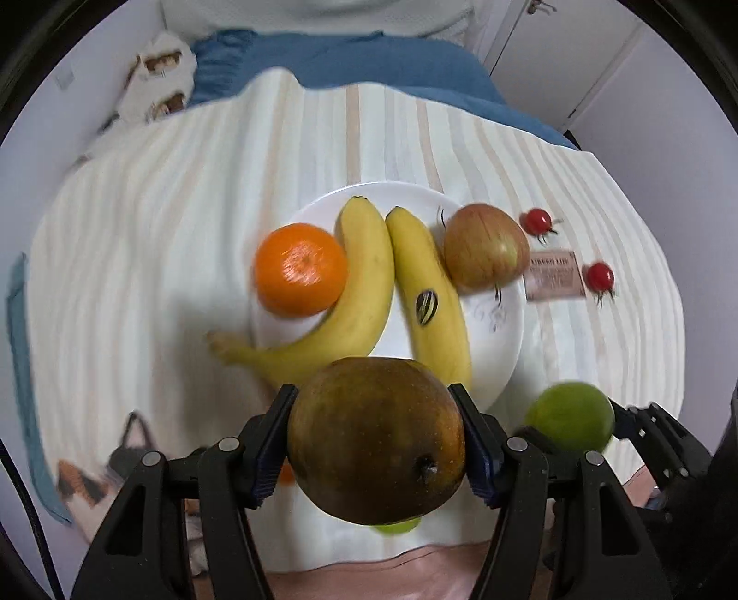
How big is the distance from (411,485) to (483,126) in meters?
0.369

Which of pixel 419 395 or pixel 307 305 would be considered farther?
pixel 307 305

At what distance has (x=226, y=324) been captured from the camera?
184 millimetres

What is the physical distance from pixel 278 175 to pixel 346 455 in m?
0.209

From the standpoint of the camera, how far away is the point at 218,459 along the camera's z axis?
6.6 cm

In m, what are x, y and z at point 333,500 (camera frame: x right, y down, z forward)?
(-0.011, 0.057, 0.073)

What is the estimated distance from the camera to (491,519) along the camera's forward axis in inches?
7.57

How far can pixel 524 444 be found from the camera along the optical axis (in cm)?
7.2

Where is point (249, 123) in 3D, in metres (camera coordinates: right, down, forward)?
(-0.110, -0.174, 0.202)

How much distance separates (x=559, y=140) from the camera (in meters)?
0.315

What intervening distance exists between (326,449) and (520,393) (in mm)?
197

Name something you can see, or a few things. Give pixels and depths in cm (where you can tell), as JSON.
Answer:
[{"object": "brown-green round fruit", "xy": [376, 439], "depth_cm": 7.3}, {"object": "blue blanket", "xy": [346, 60]}, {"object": "striped cloth", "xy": [162, 231], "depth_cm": 18.0}, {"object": "reddish apple", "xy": [485, 252], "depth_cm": 18.3}, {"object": "white plate", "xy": [503, 333], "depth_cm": 21.9}, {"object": "small printed card", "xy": [554, 275], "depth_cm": 22.7}]

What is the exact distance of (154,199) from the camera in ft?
0.598

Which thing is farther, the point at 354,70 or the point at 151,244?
the point at 354,70

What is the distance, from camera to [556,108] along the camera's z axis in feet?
4.234

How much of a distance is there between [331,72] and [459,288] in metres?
0.946

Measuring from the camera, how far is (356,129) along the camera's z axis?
0.237m

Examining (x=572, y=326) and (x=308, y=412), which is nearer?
(x=308, y=412)
